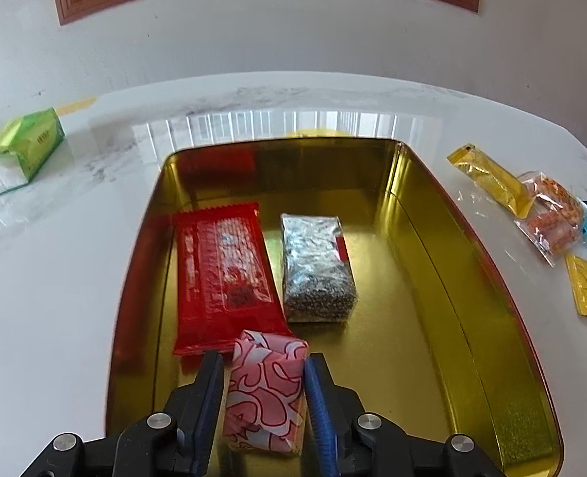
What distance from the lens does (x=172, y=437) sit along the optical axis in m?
0.064

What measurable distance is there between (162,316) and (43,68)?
131.2 centimetres

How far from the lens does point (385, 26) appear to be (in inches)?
36.26

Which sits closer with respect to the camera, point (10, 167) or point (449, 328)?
point (449, 328)

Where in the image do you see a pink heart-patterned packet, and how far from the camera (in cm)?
(266, 398), 10.9 cm

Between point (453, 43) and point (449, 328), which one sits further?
point (453, 43)

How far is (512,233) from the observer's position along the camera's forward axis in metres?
0.237

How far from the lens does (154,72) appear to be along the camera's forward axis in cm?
95.4

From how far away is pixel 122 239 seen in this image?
0.710ft

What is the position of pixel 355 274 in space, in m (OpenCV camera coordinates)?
(0.039, 0.022, 0.196)

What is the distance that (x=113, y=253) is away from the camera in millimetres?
206

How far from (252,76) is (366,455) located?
576mm

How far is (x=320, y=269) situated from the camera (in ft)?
0.523

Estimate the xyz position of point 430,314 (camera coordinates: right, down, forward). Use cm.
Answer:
(8.3, 4.3, 17.5)

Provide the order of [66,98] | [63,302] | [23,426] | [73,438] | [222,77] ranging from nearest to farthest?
1. [73,438]
2. [23,426]
3. [63,302]
4. [222,77]
5. [66,98]

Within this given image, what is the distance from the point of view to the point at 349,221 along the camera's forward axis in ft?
0.758

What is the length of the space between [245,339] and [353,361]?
6.3cm

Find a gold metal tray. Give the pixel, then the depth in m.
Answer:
[440,259], 0.185 m

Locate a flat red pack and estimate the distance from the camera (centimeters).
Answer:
(224, 274), 17.3 centimeters

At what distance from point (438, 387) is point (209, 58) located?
1141mm

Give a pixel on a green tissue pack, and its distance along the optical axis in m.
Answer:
(21, 156), 0.272 m
